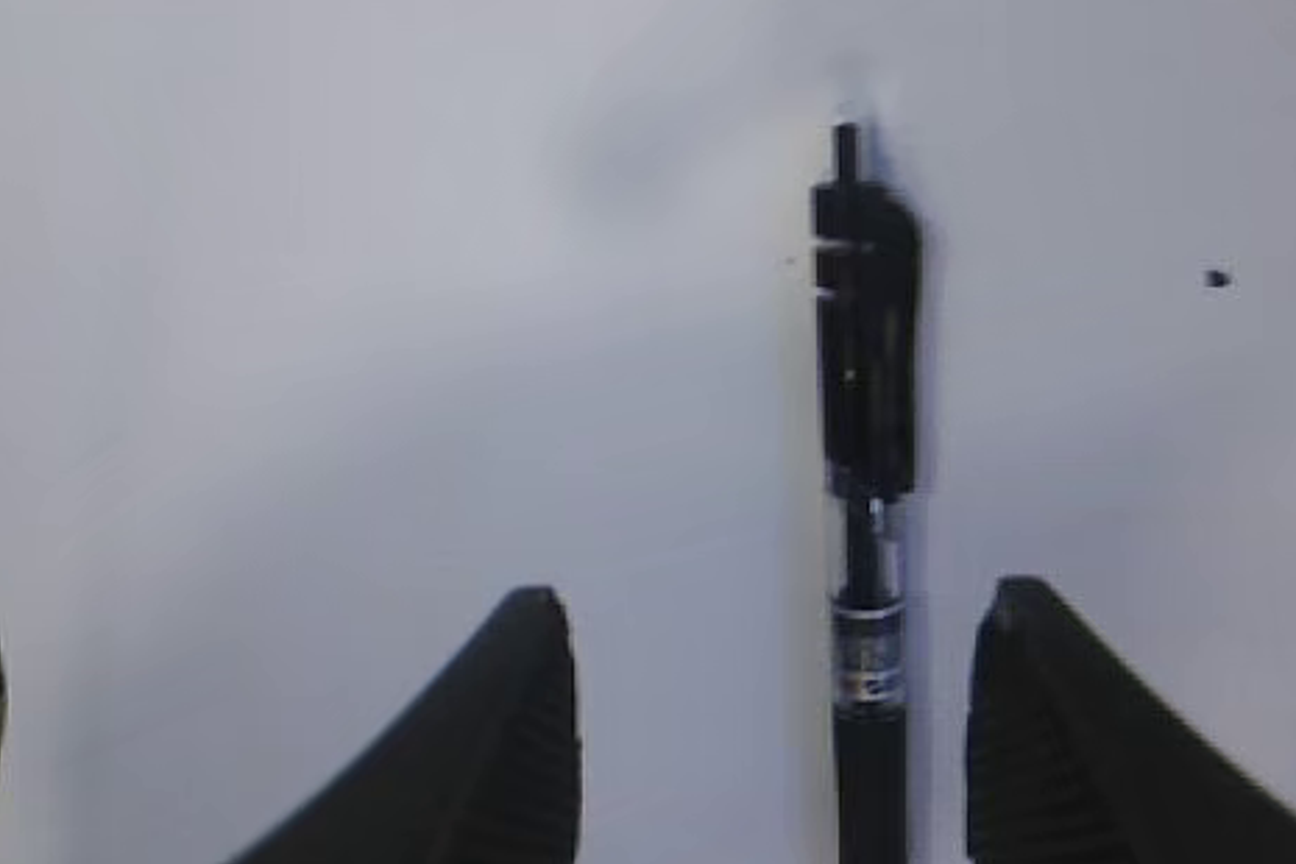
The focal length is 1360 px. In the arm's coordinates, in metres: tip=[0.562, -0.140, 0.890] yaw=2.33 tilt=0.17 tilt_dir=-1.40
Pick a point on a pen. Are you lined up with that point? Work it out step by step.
Pen: pixel (868, 238)
Spot straight below the gripper: (833, 318)
Error right in the picture ≈ 0.005 m
Error up in the picture ≈ 0.011 m
Picture right, in the arm's axes = (cos(yaw), sin(yaw)) = (cos(2.33), sin(2.33)) = (-0.688, 0.725)
Picture up, in the arm's axes = (-sin(yaw), cos(yaw)) = (-0.725, -0.688)
Move = error right × picture right + error up × picture up = 0.005 × (-0.688, 0.725) + 0.011 × (-0.725, -0.688) = (-0.011, -0.004) m
Target = tip + move = (0.562, -0.140) + (-0.011, -0.004) = (0.551, -0.144) m
Distance to move = √((-0.011)² + (-0.004)²) = 0.012 m
Lined up (within 0.02 m)? 0.012 < 0.02, so yes
